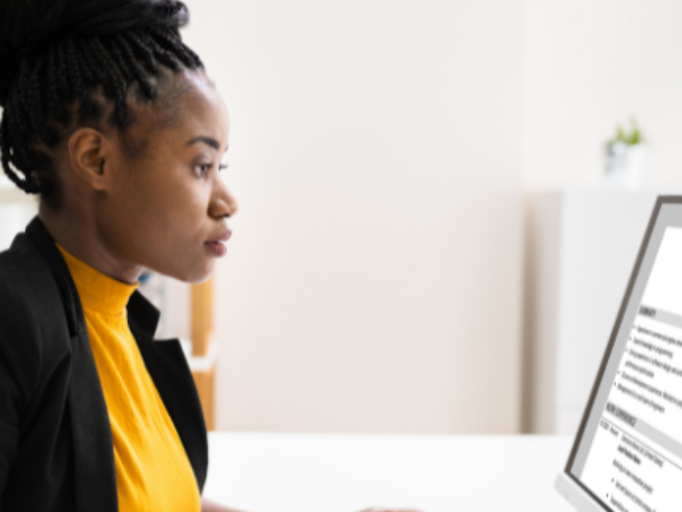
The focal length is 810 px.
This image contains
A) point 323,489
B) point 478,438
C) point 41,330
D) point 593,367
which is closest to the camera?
point 41,330

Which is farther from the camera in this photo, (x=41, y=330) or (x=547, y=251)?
(x=547, y=251)

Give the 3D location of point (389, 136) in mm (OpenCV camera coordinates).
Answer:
(145, -353, 2373)

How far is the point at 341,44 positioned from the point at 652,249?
66.6 inches

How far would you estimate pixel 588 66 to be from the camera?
254 centimetres

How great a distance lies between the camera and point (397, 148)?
7.79ft

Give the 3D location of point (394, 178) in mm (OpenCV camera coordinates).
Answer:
(160, -228, 2378)

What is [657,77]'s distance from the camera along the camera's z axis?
2.55 meters

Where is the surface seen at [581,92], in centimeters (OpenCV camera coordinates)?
(77, -53, 255)

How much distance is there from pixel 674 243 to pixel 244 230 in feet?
5.71

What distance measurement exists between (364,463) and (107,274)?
54 cm

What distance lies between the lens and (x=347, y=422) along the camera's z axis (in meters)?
2.45

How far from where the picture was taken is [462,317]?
2418mm

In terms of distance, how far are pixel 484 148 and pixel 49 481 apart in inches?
75.7

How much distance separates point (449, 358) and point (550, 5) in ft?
3.80

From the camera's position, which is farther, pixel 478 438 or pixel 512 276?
pixel 512 276

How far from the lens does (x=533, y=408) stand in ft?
8.19

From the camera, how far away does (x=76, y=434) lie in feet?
2.12

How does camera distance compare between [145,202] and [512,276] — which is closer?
[145,202]

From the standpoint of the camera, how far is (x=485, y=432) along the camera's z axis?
2.42 meters

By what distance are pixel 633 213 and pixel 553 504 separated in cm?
139

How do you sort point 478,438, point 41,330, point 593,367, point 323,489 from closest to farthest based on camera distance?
point 41,330, point 323,489, point 478,438, point 593,367

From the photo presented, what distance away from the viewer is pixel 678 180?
102 inches
